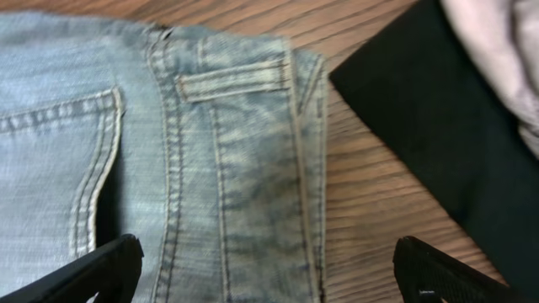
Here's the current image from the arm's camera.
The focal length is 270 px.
<question>Checking alignment with the black garment located at x=410, y=84: does the arm go left or right?</question>
<answer>Right</answer>
<question>Checking alignment with the denim shorts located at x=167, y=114: does the arm go left or right?</question>
<answer>Left</answer>
